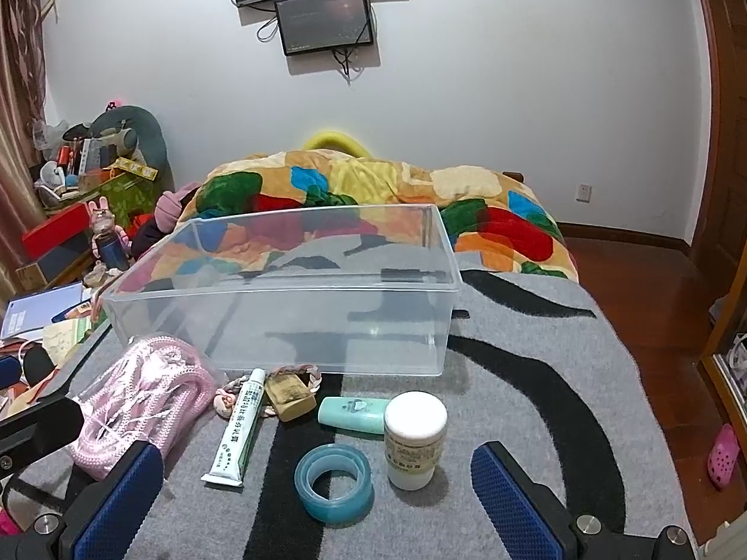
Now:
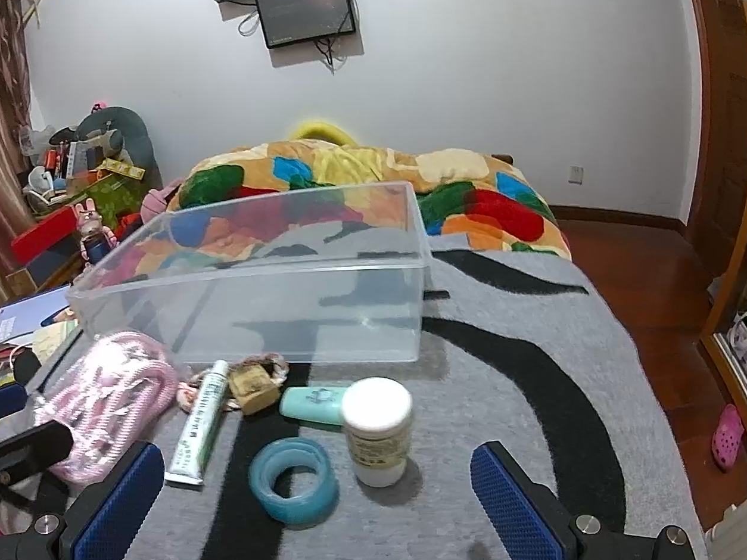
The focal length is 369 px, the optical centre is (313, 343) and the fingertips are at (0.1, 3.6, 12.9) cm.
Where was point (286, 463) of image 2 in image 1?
[326, 467]
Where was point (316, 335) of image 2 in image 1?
[346, 348]
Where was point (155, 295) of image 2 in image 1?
[184, 302]
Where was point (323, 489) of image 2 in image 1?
[363, 491]
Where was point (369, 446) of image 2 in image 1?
[409, 452]
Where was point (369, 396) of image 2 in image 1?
[410, 407]
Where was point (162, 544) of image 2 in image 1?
[205, 542]
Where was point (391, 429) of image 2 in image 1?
[430, 437]
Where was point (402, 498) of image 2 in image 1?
[431, 501]
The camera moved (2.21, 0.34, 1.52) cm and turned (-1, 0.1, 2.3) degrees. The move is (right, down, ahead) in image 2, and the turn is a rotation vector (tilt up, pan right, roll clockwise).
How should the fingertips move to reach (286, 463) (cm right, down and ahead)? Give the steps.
Same point in image 1: (326, 467)
Lens distortion: small
Without the rotation = (326, 467) rotated by (1, -0.1, -2.3) degrees = (330, 459)
Shift in x = 330 − 286 = 44 px
Pixels from centre = 330 − 313 = 17 px
Depth = (focal length × move right − pixels from centre × move ahead) ÷ shift = (369 × 2.21 − 17 × 1.52) ÷ 44 = (815.49 − 25.84) ÷ 44 = 789.65 ÷ 44 = 17.9 cm
Right of the camera ≈ -1.4 cm
Down from the camera ≈ 6.0 cm
Offset = (right, down, depth) − fingertips = (-1.4, 6.0, 17.9) − (0.1, 3.6, 12.9) = (-1.5, 2.4, 5.0) cm
Would closing now pinch that exact spot? no
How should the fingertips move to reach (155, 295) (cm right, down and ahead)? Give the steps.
Same point in image 1: (184, 302)
Lens distortion: too large to triangulate
Depth ≈ 22.0 cm
Right of the camera ≈ -10.2 cm
Down from the camera ≈ -3.1 cm
Offset = (right, down, depth) − fingertips = (-10.2, -3.1, 22.0) − (0.1, 3.6, 12.9) = (-10.3, -6.7, 9.1) cm
Would closing now pinch that exact spot? no
